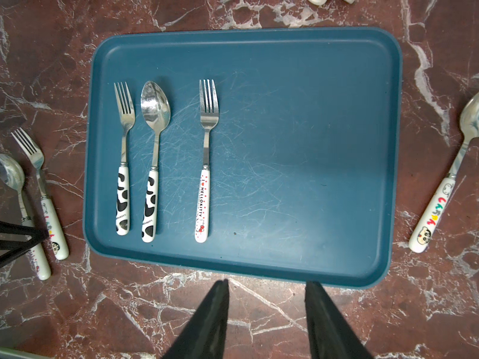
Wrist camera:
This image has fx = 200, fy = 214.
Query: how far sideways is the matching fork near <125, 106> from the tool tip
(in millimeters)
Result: 186 millimeters to the left
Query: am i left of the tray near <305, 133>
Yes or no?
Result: Yes
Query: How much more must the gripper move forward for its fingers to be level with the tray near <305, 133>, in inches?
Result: Around 7 inches
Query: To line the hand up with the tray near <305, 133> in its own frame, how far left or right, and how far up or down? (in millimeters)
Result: 44 millimeters to the right / 25 millimeters up
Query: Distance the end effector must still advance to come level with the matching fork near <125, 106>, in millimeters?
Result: Around 210 millimeters
